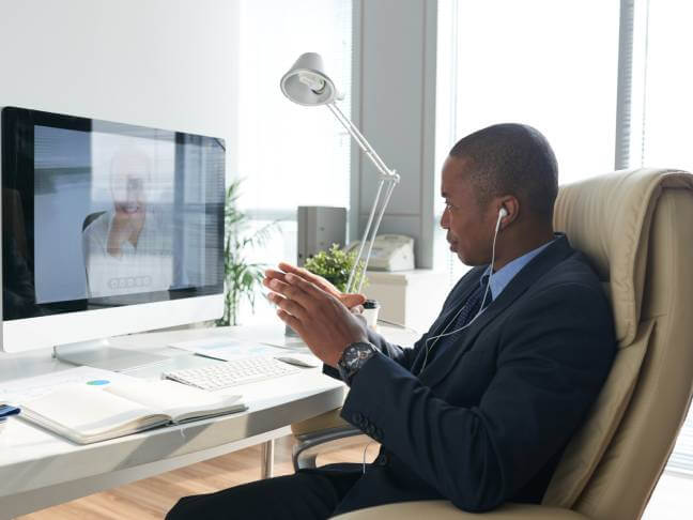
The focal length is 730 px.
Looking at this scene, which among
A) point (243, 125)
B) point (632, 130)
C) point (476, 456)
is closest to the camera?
point (476, 456)

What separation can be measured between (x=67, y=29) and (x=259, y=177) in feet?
5.07

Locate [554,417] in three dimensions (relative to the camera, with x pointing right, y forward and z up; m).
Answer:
(0.33, 1.16, -0.25)

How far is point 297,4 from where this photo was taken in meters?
4.71

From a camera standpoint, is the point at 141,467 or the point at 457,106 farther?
the point at 457,106

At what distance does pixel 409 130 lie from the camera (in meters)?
4.11

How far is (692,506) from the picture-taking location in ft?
10.0

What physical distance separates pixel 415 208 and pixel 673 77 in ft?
4.70

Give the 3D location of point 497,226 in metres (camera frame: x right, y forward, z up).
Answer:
(0.29, 1.42, 0.06)

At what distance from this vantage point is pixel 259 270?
4.89 meters

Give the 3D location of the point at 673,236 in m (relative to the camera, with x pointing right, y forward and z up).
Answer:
(0.53, 1.21, 0.04)

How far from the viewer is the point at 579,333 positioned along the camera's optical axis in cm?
121

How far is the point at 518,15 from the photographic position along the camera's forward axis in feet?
12.5

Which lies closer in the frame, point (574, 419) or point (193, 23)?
point (574, 419)

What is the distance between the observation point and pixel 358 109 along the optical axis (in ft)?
14.1

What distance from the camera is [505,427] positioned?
1127 mm

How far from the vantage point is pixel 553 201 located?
145 cm

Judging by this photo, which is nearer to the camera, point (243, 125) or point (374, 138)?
point (374, 138)

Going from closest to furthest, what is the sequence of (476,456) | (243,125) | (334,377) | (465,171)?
(476,456)
(465,171)
(334,377)
(243,125)

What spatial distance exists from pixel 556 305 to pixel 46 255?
1.09 m

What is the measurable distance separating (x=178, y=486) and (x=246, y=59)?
120 inches

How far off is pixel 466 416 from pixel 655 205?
1.55 ft

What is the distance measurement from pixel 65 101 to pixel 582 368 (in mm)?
3505
